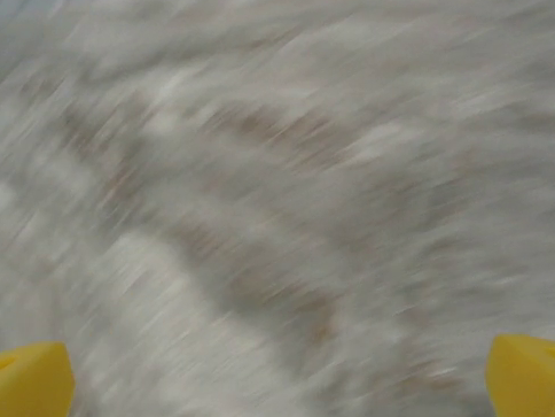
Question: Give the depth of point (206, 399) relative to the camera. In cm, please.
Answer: 25 centimeters

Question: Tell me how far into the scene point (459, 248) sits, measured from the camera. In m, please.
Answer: 0.25 meters

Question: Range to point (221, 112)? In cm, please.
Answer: 35 centimeters

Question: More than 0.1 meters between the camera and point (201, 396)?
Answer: yes

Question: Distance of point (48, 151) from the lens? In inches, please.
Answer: 15 inches

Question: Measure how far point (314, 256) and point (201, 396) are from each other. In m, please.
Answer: 0.10 meters

